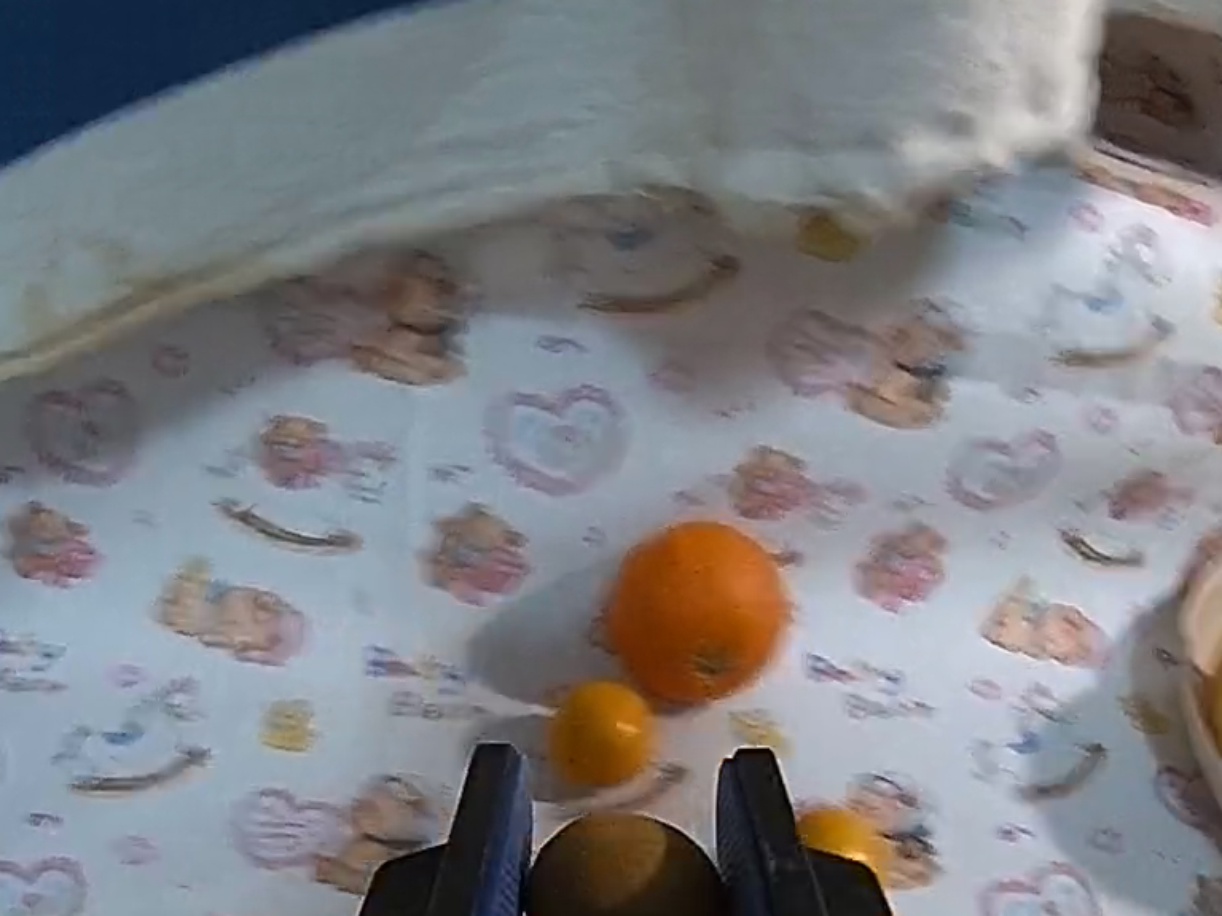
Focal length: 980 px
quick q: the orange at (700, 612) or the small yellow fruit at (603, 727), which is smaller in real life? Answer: The small yellow fruit.
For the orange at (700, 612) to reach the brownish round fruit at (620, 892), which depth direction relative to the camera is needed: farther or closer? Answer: Closer.
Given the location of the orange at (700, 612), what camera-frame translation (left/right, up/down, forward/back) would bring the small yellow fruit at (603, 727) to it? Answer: Right 2.5 cm / up 2.8 cm / forward 1.2 cm.
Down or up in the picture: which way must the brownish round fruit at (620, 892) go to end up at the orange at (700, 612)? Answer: Up.
